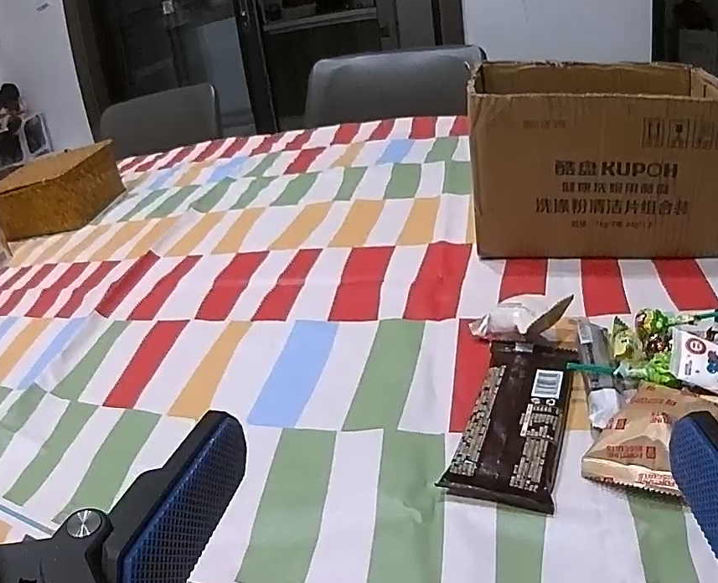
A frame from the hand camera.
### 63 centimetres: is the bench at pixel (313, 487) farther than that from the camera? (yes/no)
No.

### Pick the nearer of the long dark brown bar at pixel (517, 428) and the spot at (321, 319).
long dark brown bar at pixel (517, 428)

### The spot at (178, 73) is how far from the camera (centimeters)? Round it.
183

